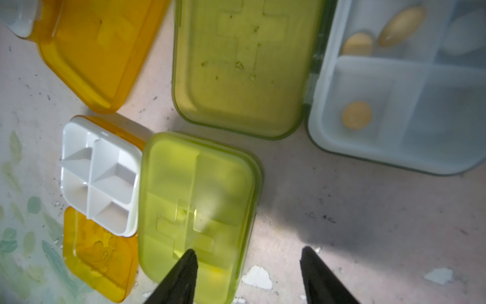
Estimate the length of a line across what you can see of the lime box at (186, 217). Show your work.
Physical size ~ 7.2 cm
Opposite edges: (138, 206), (250, 233)
Size in the image = sqrt((250 - 138)**2 + (233 - 206)**2) = 115 px
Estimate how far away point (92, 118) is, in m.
0.121
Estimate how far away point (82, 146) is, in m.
0.131
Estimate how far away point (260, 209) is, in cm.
10.8
